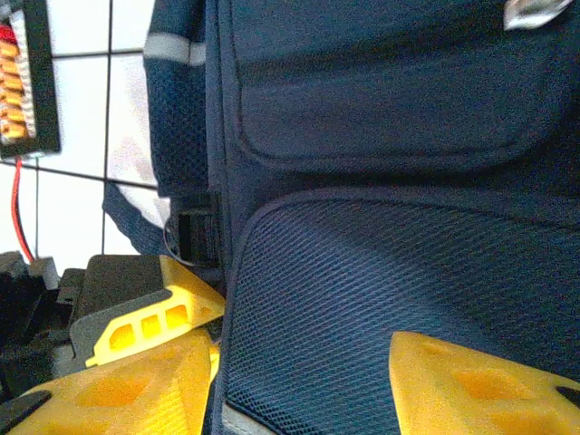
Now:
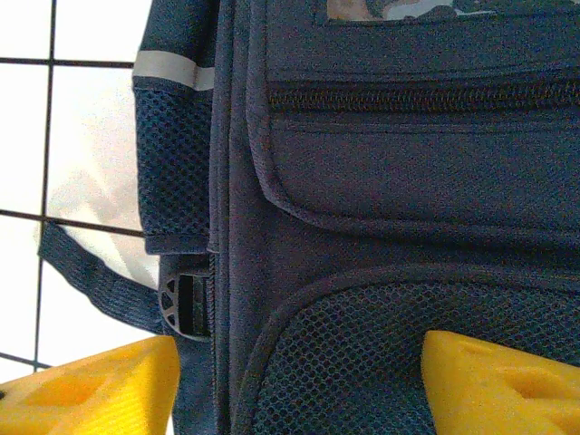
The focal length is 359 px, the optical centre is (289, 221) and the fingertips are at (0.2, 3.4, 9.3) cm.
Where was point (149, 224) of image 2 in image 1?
[159, 173]
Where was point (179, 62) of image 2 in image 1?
[177, 41]
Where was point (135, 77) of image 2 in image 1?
[145, 58]
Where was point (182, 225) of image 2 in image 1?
[182, 173]
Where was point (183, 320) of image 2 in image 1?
[183, 250]
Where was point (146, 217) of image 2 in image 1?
[156, 167]
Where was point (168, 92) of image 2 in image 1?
[169, 68]
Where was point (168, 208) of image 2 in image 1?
[172, 161]
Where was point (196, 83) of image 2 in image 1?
[190, 57]
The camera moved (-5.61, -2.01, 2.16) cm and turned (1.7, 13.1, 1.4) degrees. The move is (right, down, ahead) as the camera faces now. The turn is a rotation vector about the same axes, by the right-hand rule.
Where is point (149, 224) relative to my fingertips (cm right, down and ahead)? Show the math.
In image 1: (159, 173)
Lens distortion: small
With the camera's turn undone = (159, 173) rotated by (-1.7, -13.1, -1.4) degrees = (55, 183)
Shift in x = 55 − 149 = -94 px
Pixels from centre = 55 − 289 = -234 px
Depth = (focal length × move right − pixels from centre × move ahead) ÷ shift = (359 × (-5.61) − (-234) × 2.16) ÷ (-94) = (-2013.99 − (-505.44)) ÷ (-94) = -1508.55 ÷ (-94) = 16.0 cm
Right of the camera = (x − centre x) × depth ÷ focal length = (149 − 289) × 16.0 ÷ 359 = -6.2 cm
Down from the camera = (y − centre y) × depth ÷ focal length = (224 − 221) × 16.0 ÷ 359 = 0.1 cm
Offset = (right, down, depth) − fingertips = (-6.2, 0.1, 16.0) − (0.2, 3.4, 9.3) = (-6.4, -3.3, 6.7) cm
Would the fingertips close on that exact spot? no
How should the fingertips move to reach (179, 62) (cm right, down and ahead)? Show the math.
In image 1: (177, 41)
Lens distortion: small
With the camera's turn undone = (177, 41) rotated by (-1.7, -13.1, -1.4) degrees = (76, 40)
Shift in x = 76 − 179 = -103 px
Pixels from centre = 76 − 289 = -213 px
Depth = (focal length × move right − pixels from centre × move ahead) ÷ shift = (359 × (-5.61) − (-213) × 2.16) ÷ (-103) = (-2013.99 − (-460.08)) ÷ (-103) = -1553.91 ÷ (-103) = 15.1 cm
Right of the camera = (x − centre x) × depth ÷ focal length = (179 − 289) × 15.1 ÷ 359 = -4.6 cm
Down from the camera = (y − centre y) × depth ÷ focal length = (62 − 221) × 15.1 ÷ 359 = -6.7 cm
Offset = (right, down, depth) − fingertips = (-4.6, -6.7, 15.1) − (0.2, 3.4, 9.3) = (-4.8, -10.1, 5.8) cm
Would the fingertips close on that exact spot? no
